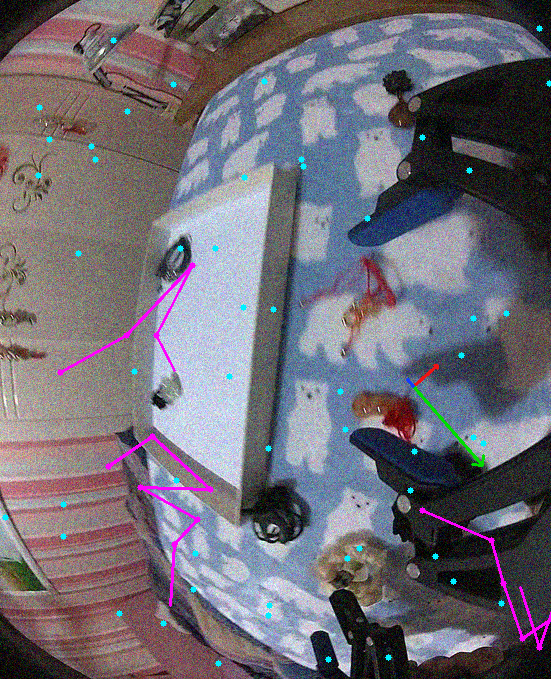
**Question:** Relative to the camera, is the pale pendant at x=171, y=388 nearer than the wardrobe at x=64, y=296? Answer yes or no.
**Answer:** Yes

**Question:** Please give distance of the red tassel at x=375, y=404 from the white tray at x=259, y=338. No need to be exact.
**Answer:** Roughly 10 centimetres

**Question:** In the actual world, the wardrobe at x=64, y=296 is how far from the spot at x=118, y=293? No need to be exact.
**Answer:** Roughly 24 centimetres

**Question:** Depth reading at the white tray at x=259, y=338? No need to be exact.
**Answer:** Roughly 19 centimetres

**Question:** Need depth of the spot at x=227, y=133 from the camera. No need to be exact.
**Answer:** Roughly 29 centimetres

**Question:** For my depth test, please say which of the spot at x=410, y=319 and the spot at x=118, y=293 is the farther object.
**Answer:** The spot at x=118, y=293

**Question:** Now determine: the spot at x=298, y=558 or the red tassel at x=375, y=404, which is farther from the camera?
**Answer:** The spot at x=298, y=558

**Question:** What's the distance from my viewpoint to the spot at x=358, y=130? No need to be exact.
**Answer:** Roughly 17 centimetres

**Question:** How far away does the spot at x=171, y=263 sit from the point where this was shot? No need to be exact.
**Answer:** Roughly 34 centimetres

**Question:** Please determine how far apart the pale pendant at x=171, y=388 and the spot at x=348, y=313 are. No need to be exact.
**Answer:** Roughly 24 centimetres

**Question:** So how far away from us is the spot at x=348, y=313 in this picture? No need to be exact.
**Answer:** Roughly 18 centimetres

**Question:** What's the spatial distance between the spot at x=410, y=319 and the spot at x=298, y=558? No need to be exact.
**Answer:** Roughly 24 centimetres

